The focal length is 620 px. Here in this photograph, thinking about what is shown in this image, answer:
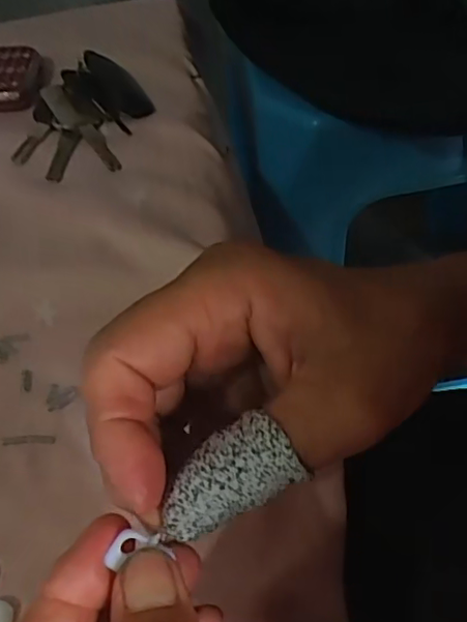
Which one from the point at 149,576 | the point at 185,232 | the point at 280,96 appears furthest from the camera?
the point at 280,96

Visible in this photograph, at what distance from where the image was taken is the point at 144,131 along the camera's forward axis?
15.84 inches

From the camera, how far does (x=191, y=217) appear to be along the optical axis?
13.66 inches

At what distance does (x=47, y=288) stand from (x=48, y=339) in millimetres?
30

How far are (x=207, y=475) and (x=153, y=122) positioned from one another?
290mm

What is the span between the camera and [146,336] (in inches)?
6.53

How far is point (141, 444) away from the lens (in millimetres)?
163

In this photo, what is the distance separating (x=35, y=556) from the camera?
0.253 meters

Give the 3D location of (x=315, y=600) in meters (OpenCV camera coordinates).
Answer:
(0.032, 0.115, 0.232)

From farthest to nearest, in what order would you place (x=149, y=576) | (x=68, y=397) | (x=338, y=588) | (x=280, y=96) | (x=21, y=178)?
1. (x=280, y=96)
2. (x=21, y=178)
3. (x=68, y=397)
4. (x=338, y=588)
5. (x=149, y=576)

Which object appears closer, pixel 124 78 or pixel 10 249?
pixel 10 249

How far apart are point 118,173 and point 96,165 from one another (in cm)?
1.6

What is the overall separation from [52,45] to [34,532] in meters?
0.343

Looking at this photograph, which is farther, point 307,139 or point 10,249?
point 307,139

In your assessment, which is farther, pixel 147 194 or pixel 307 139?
pixel 307 139

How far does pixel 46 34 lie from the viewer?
47.0cm

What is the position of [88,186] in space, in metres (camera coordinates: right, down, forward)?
(-0.082, -0.070, 0.373)

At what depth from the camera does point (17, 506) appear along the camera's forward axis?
268 millimetres

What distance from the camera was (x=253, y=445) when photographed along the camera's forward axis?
16.6 cm

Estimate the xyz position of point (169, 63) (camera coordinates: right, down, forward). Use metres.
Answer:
(-0.042, -0.163, 0.440)

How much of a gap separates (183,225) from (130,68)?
0.153 m

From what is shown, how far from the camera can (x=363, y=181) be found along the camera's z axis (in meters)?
0.457

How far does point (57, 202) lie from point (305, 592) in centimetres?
25.0
